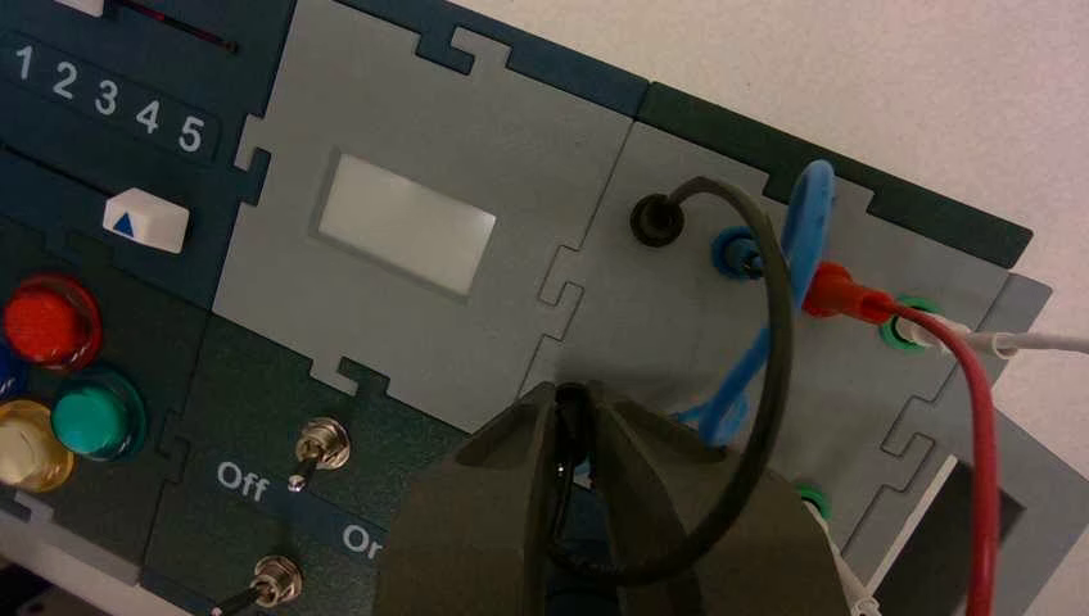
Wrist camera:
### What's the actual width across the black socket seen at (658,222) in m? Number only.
0.014

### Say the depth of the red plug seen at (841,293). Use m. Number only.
0.126

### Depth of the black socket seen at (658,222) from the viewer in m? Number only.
0.141

